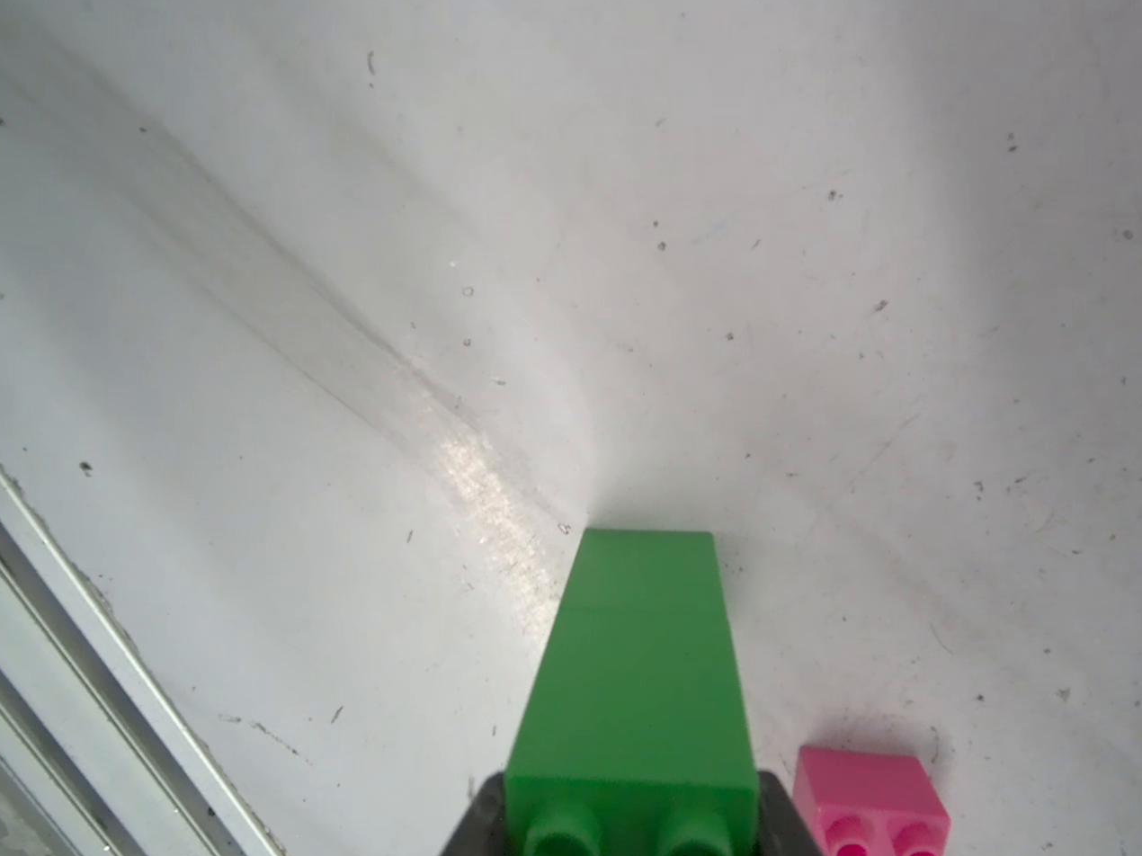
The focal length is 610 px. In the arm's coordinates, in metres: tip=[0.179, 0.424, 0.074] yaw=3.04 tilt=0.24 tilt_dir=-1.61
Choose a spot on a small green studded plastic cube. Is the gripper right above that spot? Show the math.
Small green studded plastic cube: at (628, 772)
Spot straight below the gripper: (637, 808)
Gap right in the image ≈ -0.001 m
Gap up in the image ≈ 0.019 m
Image right, in the arm's axes = (cos(yaw), sin(yaw)) = (cos(3.04), sin(3.04)) = (-0.995, 0.101)
Image up, in the arm's axes = (-sin(yaw), cos(yaw)) = (-0.101, -0.995)
Move = gap right × image right + gap up × image up = -0.001 × (-0.995, 0.101) + 0.019 × (-0.101, -0.995) = (-0.001, -0.019) m
Target = tip + move = (0.179, 0.424) + (-0.001, -0.019) = (0.178, 0.405) m
Distance to move = √((-0.001)² + (-0.019)²) = 0.019 m
Lined up (within 0.02 m)? 0.019 < 0.02, so yes
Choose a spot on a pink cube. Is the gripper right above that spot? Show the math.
Pink cube: at (867, 803)
Spot straight below the gripper: (637, 808)
Gap right in the image ≈ 0.054 m
Gap up in the image ≈ -0.035 m
Image right, in the arm's axes = (cos(yaw), sin(yaw)) = (cos(3.04), sin(3.04)) = (-0.995, 0.101)
Image up, in the arm's axes = (-sin(yaw), cos(yaw)) = (-0.101, -0.995)
Move = gap right × image right + gap up × image up = 0.054 × (-0.995, 0.101) + (-0.035) × (-0.101, -0.995) = (-0.050, 0.040) m
Target = tip + move = (0.179, 0.424) + (-0.050, 0.040) = (0.129, 0.464) m
Distance to move = √((-0.050)² + 0.040²) = 0.064 m
Lined up (within 0.02 m)? 0.064 ≥ 0.02, so no
